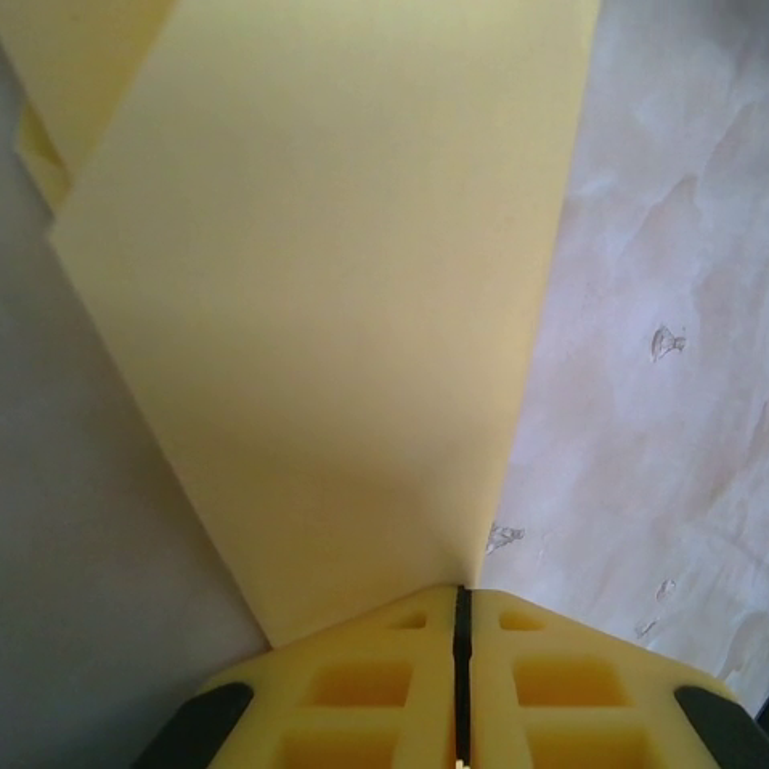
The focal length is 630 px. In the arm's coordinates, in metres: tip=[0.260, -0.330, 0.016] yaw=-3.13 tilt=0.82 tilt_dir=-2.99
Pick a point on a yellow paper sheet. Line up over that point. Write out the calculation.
Yellow paper sheet: at (305, 227)
Where the gripper would land: (449, 610)
Gap right in the picture ≈ -0.022 m
Gap up in the picture ≈ 0.058 m
Picture right, in the arm's axes = (cos(yaw), sin(yaw)) = (cos(-3.13), sin(-3.13)) = (-1.000, -0.012)
Picture up, in the arm's axes = (-sin(yaw), cos(yaw)) = (0.012, -1.000)
Move = gap right · picture right + gap up · picture up = -0.022 · (-1.000, -0.012) + 0.058 · (0.012, -1.000) = (0.023, -0.058) m
Target = tip + move = (0.260, -0.330) + (0.023, -0.058) = (0.283, -0.388) m
Distance to move = √(0.023² + (-0.058)²) = 0.062 m
Lined up before moving (within 0.02 m)? 0.062 ≥ 0.02, so no
